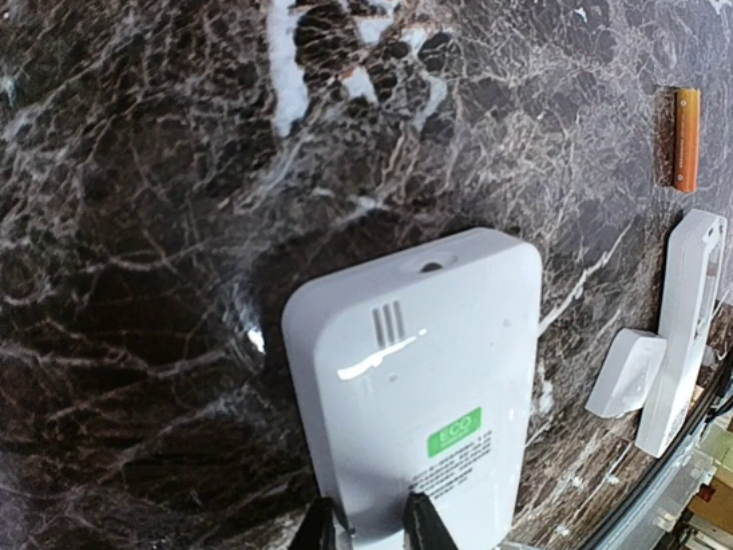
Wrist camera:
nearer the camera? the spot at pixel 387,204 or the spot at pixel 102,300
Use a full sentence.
Comparing how far the spot at pixel 387,204 and the spot at pixel 102,300 are from the camera, the nearer is the spot at pixel 102,300.
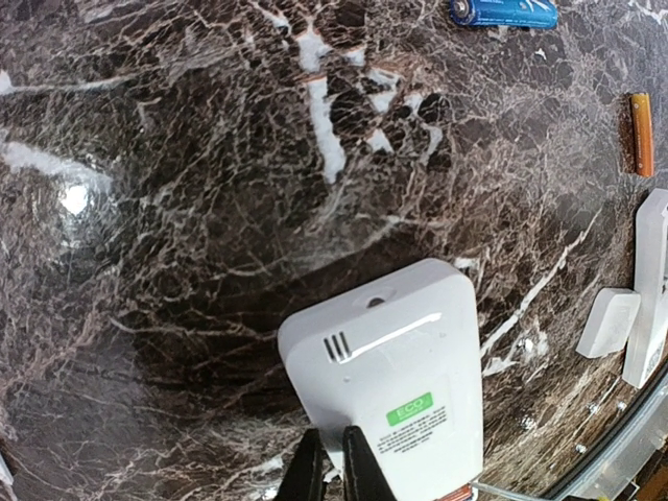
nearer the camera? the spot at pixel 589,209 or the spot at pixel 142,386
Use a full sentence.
Comparing how far the spot at pixel 589,209 and the spot at pixel 142,386 are from the camera, the nearer is the spot at pixel 142,386.
